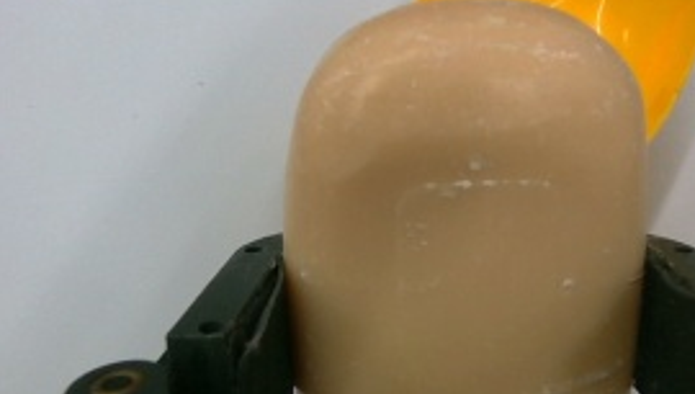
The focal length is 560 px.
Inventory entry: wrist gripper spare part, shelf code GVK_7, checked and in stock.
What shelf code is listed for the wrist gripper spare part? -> GVK_7
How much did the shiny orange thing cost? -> I can't tell its price from the photo.
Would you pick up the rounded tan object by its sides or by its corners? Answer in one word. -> Sides
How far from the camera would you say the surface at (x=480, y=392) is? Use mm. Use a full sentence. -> Judging by eye, the surface at (x=480, y=392) is 77 mm from the camera.
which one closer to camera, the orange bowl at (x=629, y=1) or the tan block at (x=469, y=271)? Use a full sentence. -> Out of the orange bowl at (x=629, y=1) and the tan block at (x=469, y=271), closest to the camera is the tan block.
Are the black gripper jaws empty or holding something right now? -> They appear to be holding a smooth tan object between them.
